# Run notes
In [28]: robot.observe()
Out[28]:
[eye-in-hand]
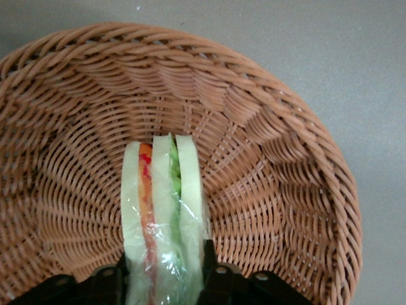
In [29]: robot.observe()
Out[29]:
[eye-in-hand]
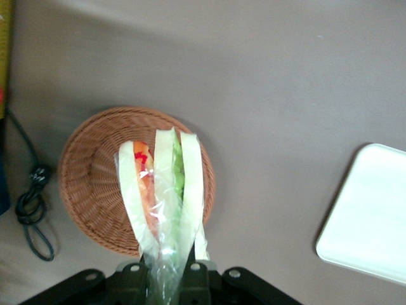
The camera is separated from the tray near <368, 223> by 506 millimeters.
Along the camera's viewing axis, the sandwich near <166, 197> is 139 millimeters out.
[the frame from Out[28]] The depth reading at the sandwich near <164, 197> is 138 millimeters.
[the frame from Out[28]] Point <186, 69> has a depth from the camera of 141 millimeters.
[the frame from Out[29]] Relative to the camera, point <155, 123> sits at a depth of 449 millimeters.
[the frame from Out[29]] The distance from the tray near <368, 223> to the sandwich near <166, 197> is 527 millimeters.
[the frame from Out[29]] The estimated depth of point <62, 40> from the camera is 455 millimeters.
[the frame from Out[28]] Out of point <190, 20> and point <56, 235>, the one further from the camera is point <56, 235>.
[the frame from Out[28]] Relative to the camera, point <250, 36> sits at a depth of 174 millimeters.
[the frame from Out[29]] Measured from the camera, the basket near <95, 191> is 505 millimeters away.
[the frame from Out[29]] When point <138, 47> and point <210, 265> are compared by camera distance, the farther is point <138, 47>.
